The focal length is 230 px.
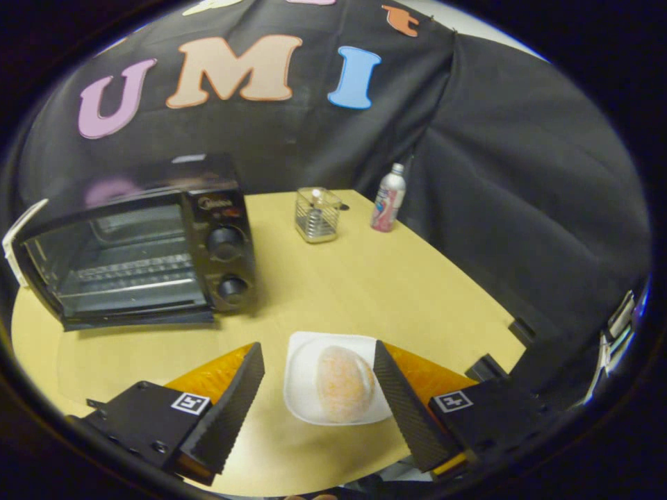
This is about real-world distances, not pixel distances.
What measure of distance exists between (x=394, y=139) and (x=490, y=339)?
820 millimetres

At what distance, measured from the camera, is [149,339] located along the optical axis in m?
0.207

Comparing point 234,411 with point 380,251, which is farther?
point 380,251

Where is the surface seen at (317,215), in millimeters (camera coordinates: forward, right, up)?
(464, -32, 82)

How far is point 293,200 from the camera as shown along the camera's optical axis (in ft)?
2.228

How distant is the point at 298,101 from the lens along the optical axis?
0.532 meters

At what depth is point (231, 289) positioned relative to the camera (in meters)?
0.240

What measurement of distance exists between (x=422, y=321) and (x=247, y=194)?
63.6 centimetres

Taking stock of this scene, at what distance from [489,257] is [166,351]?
93.8 centimetres

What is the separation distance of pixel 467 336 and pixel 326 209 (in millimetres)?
382

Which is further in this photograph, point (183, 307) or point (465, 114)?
point (465, 114)

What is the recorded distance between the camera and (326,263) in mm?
431

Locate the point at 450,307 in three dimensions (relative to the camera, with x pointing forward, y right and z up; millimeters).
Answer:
(356, 210, -116)

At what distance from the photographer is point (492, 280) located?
69.7 cm

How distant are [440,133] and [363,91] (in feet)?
1.214

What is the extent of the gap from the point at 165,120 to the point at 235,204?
54.8 cm

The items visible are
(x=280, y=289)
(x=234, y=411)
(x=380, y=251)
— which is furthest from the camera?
(x=380, y=251)

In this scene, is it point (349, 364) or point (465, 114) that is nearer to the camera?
point (349, 364)

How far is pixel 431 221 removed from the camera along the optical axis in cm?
89.1

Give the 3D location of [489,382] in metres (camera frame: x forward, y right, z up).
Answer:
(0.065, 0.070, -0.065)

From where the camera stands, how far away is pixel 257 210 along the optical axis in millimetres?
594

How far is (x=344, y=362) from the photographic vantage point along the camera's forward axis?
21.7cm

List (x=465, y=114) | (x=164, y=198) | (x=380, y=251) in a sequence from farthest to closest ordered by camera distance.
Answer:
(x=465, y=114), (x=380, y=251), (x=164, y=198)
